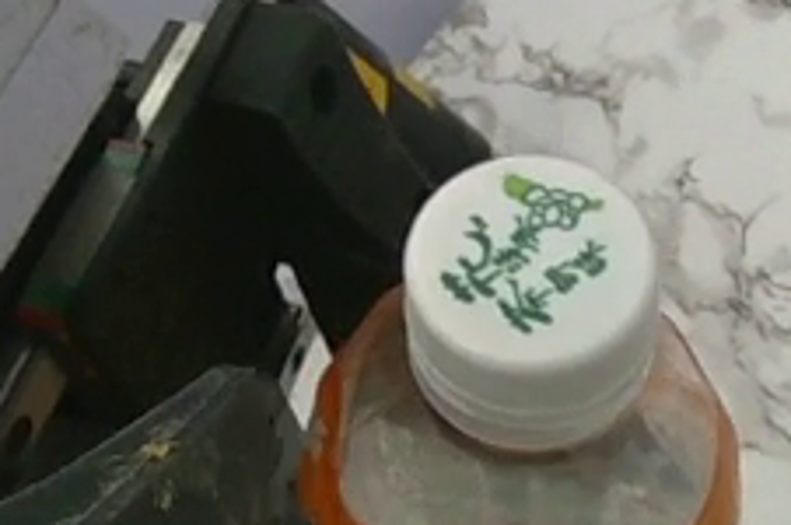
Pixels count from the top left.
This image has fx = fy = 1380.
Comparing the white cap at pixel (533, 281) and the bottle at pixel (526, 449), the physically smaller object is the white cap.
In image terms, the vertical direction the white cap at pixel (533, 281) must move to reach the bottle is down.
